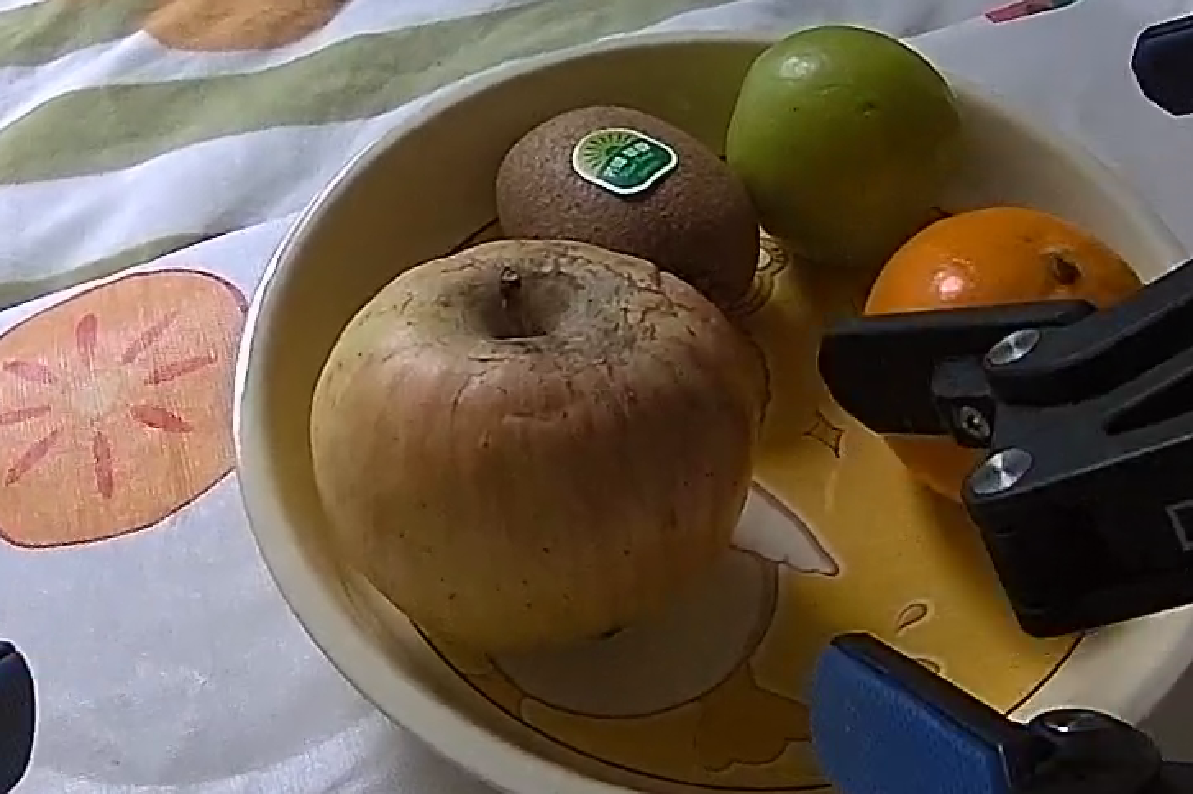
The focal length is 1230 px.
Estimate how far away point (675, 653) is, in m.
0.22
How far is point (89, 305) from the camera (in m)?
0.31
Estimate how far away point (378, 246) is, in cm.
27.0
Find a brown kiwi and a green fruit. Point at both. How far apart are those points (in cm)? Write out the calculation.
Brown kiwi: at (691, 223), depth: about 24.1 cm
Green fruit: at (837, 141), depth: about 24.5 cm
Gap across the image: about 3.8 cm
Depth gap = 24.5 - 24.1 = 0.4 cm
Distance = sqrt(gap across the image^2 + depth gap^2) = sqrt(3.8^2 + 0.4^2) = 3.8 cm
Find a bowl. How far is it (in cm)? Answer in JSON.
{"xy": [673, 742], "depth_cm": 20.5}
